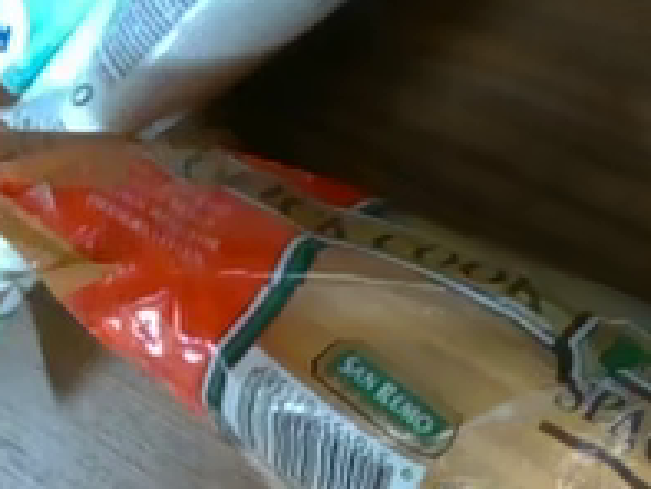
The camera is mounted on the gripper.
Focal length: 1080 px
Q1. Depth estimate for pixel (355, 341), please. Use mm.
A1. About 195 mm.

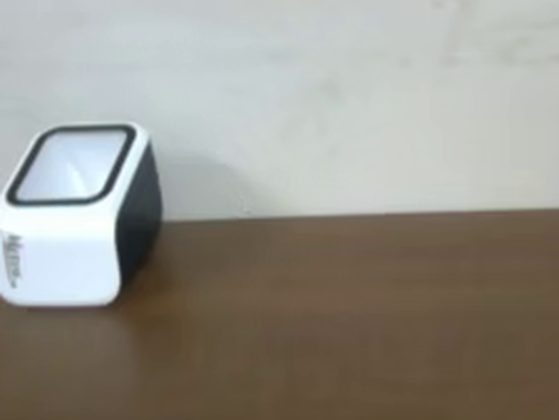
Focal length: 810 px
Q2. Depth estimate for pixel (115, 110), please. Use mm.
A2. About 644 mm.

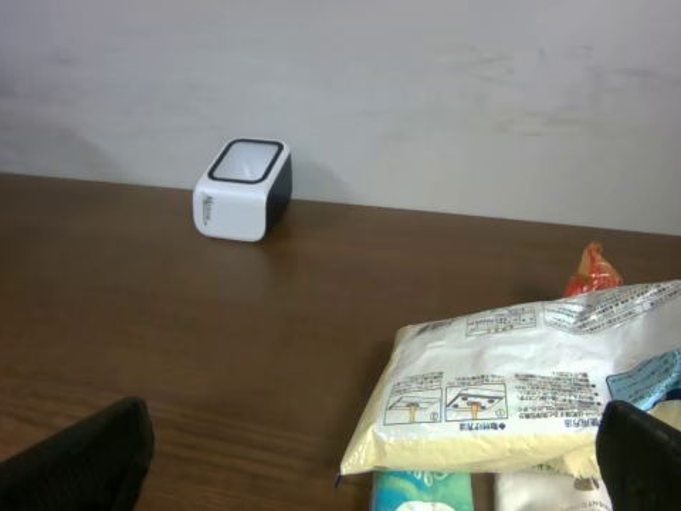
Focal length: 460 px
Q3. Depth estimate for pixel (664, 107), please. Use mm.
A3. About 489 mm.

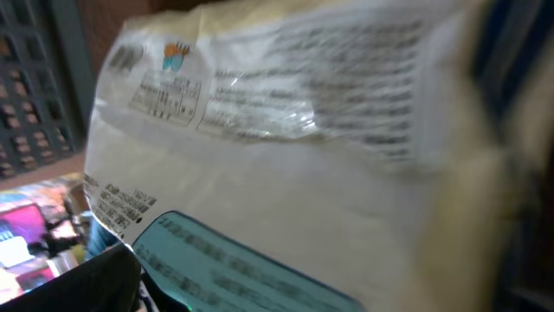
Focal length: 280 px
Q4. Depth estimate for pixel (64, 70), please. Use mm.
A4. About 347 mm.

